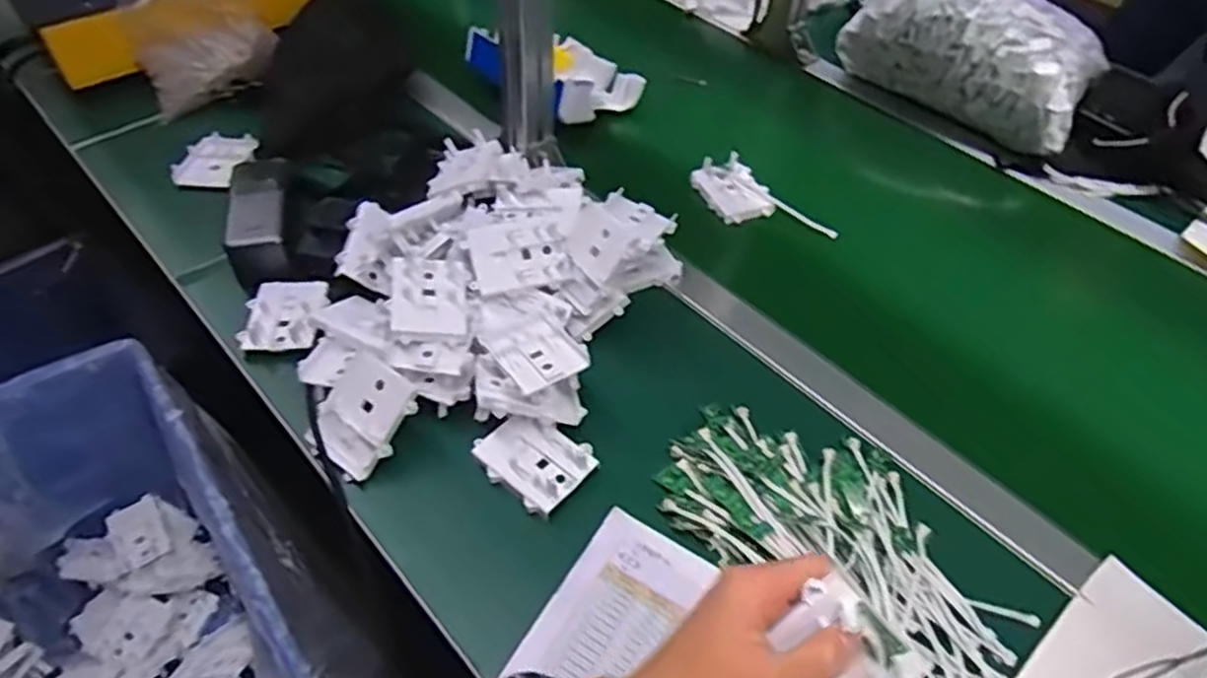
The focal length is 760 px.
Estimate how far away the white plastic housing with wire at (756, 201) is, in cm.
82.6
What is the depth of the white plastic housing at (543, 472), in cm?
59.2
